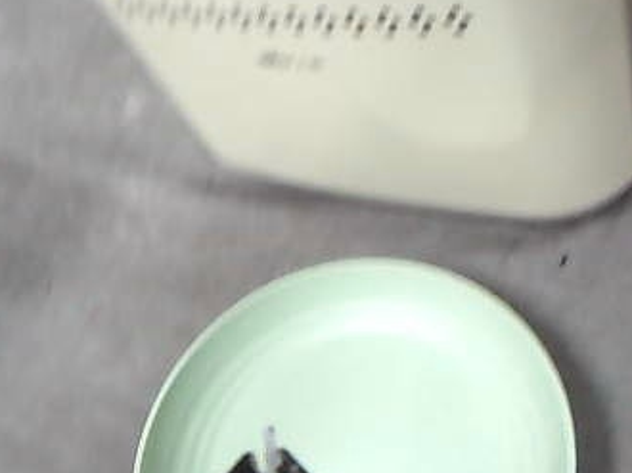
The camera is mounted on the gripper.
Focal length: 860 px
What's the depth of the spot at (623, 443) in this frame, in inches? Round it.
Maybe 14 inches.
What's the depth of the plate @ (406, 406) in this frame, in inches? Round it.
Maybe 16 inches.
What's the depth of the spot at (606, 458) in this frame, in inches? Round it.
Maybe 14 inches.
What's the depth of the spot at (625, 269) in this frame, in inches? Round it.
Maybe 16 inches.
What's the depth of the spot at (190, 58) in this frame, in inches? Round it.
Maybe 16 inches.
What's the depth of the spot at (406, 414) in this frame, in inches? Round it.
Maybe 16 inches.
